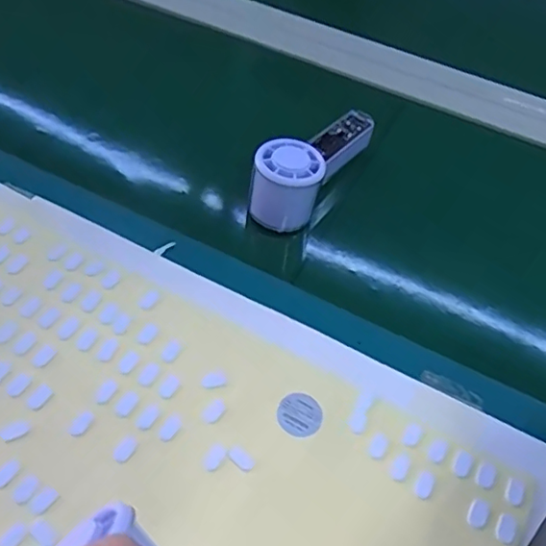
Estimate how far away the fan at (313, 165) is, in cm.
52.3
